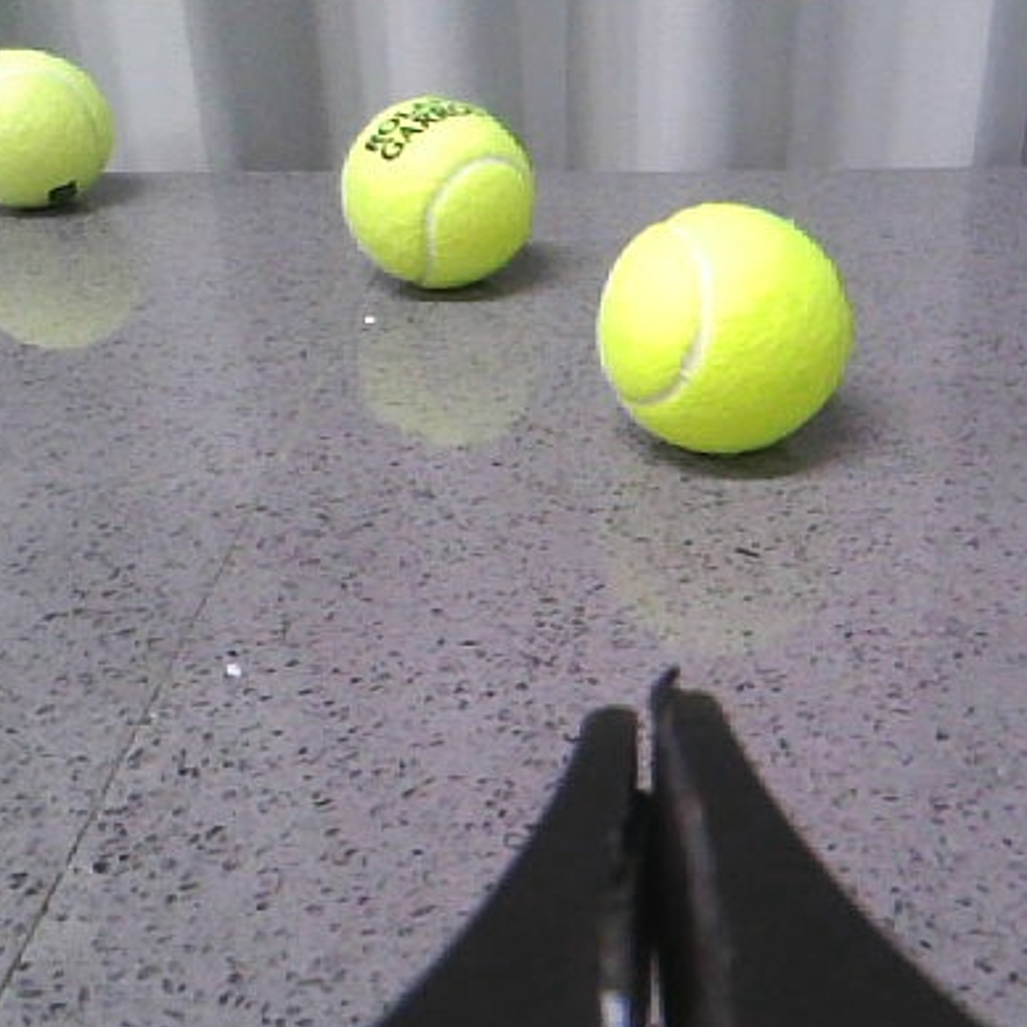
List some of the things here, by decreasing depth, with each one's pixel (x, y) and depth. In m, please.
1. yellow tennis ball: [435, 191]; 0.431 m
2. yellow tennis ball: [721, 326]; 0.313 m

